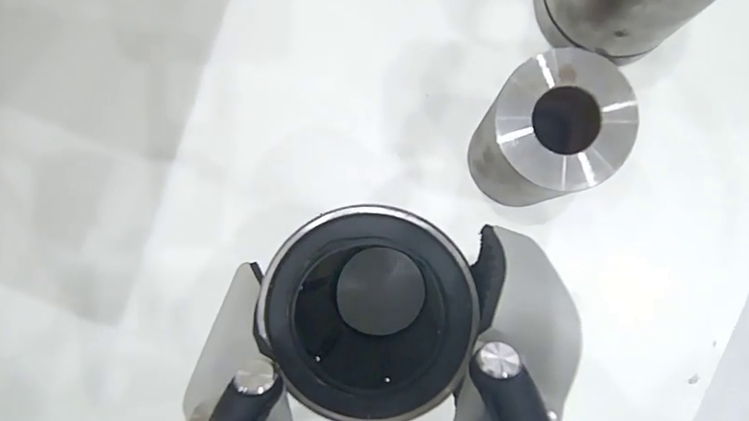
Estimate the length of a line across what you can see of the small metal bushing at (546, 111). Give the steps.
Real size ≈ 3.7 cm
Endpoints: (532, 57), (568, 192)
Size in the image = √((568 - 532)² + (192 - 57)²) = 140 px
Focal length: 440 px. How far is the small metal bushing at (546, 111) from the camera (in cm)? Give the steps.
Distance = focal length × real size / size in the image = 440 × 3.7 / 140 = 11.6 cm
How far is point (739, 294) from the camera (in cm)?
15.9
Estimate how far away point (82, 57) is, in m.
0.174
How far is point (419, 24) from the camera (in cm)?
16.4
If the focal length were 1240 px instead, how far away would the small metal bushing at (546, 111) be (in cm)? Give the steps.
Distance = focal length × real size / size in the image = 1240 × 3.7 / 140 = 32.8 cm
